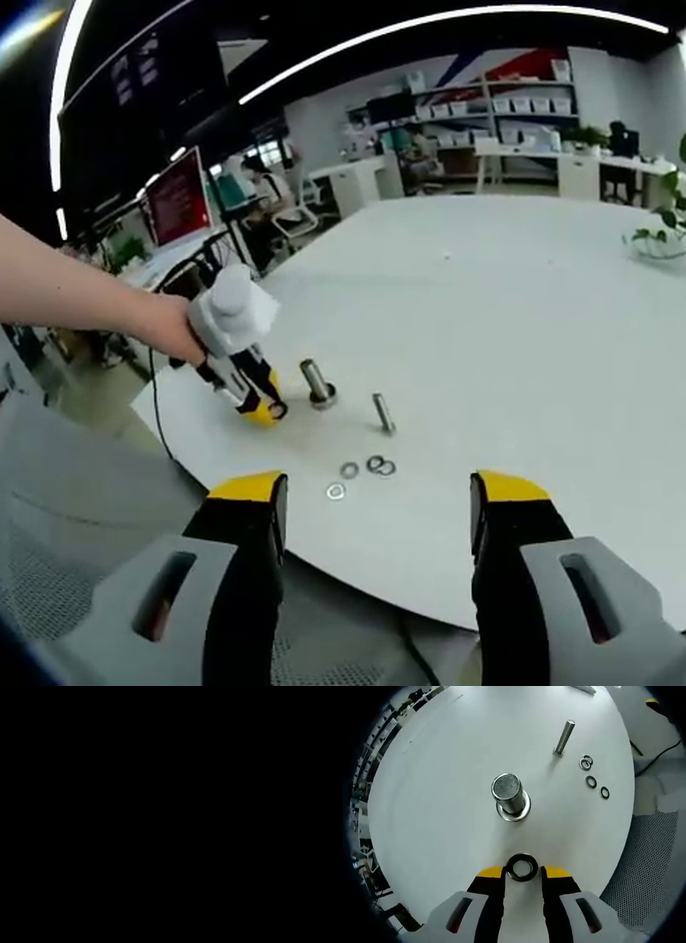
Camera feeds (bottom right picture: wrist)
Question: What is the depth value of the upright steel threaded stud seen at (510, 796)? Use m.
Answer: 0.065 m

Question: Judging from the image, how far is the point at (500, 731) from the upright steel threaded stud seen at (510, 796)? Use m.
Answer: 0.151 m

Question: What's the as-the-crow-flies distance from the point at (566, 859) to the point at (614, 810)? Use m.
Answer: 0.105 m

